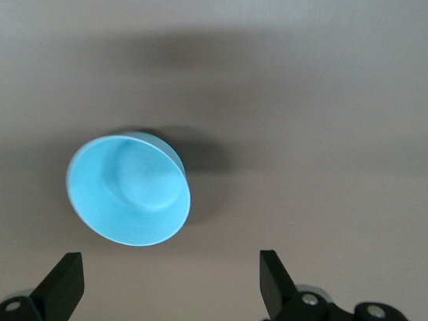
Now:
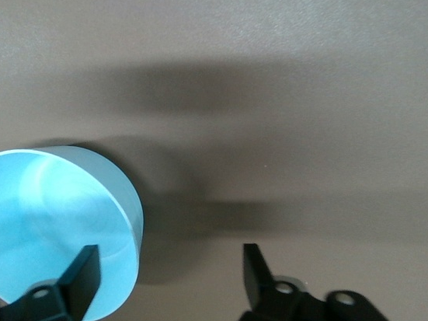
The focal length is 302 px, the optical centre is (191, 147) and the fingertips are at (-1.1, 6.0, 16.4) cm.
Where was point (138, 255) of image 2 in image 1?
[189, 192]
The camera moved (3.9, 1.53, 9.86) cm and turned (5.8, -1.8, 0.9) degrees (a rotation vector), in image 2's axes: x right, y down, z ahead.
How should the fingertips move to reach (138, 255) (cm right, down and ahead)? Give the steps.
In image 1: (189, 192)
Lens distortion: small
With the camera's turn undone = (189, 192) rotated by (-5.8, 1.8, -0.9) degrees = (200, 224)
Disparity in x = 200 - 138 = 62 px
Pixels from centre = 200 - 191 = 9 px
Depth = (focal length * move right - pixels from centre * move ahead) / disparity = (302 * 3.9 - 9 * 9.86) / 62 = (1177.8 - 88.74) / 62 = 1089.06 / 62 = 17.6 cm
Right of the camera = (x - centre x) * depth / focal length = (138 - 191) * 17.6 / 302 = -3.1 cm
Down from the camera = (y - centre y) * depth / focal length = (255 - 147) * 17.6 / 302 = 6.3 cm
From the fingertips = (right, down, depth) - fingertips = (-3.1, 6.3, 17.6) - (-1.1, 6.0, 16.4) = (-2.0, 0.3, 1.2) cm
Between the fingers? maybe
